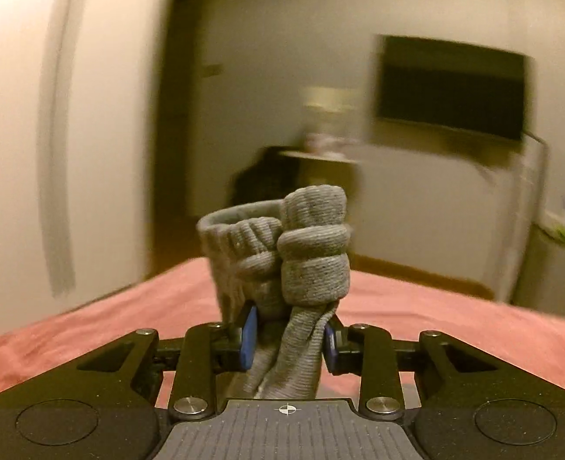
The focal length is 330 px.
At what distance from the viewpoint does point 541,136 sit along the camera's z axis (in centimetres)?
141.0

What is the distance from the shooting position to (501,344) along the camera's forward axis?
0.481 metres

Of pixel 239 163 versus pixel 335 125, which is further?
pixel 239 163

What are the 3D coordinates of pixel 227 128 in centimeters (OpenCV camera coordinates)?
(-41.6, -75.9, 236.8)

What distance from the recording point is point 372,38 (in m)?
1.787

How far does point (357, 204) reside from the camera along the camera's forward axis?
206.7 centimetres

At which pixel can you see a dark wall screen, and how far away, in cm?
(450, 83), 161.1 cm

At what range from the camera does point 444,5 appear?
1.535 meters

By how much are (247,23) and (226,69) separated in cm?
40.2

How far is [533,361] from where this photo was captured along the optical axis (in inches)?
16.72

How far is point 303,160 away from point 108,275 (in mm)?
1275

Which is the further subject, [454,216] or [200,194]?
[200,194]

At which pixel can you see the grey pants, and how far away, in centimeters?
(299, 258), 12.0 centimeters

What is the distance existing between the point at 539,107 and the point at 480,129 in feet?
1.441

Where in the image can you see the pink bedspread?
(460, 327)

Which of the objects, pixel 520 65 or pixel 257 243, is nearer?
pixel 257 243

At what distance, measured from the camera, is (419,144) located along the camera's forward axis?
182.6cm

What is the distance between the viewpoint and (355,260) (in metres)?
2.125

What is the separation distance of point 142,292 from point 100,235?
2.596 ft

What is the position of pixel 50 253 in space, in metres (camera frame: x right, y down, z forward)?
(-0.848, 0.083, 0.985)
